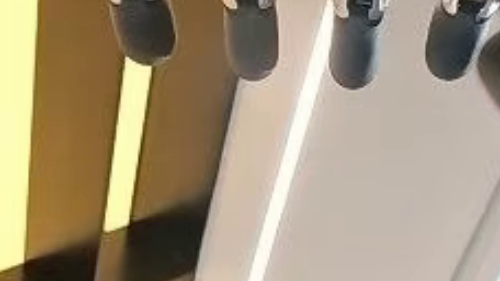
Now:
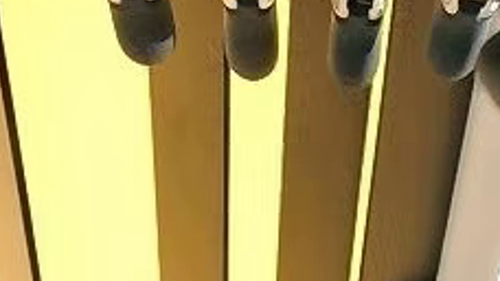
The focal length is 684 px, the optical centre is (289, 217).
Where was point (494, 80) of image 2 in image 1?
on the gripper
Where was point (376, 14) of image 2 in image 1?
on the gripper
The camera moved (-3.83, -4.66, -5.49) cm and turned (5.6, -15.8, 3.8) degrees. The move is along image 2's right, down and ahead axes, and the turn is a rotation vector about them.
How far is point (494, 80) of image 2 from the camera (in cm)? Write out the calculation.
Match in image 1: it moves with the camera, so can't triangulate
Estimated depth ≈ 7.0 cm
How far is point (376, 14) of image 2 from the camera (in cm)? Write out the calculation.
Match in image 1: it moves with the camera, so can't triangulate
Estimated depth ≈ 17.2 cm
